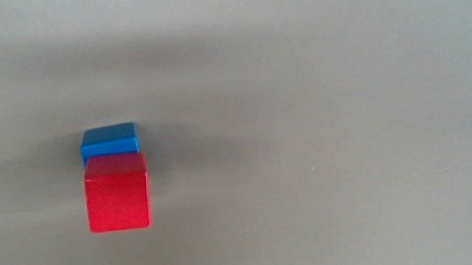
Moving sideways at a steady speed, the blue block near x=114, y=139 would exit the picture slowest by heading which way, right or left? right
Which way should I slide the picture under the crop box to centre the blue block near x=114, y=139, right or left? right
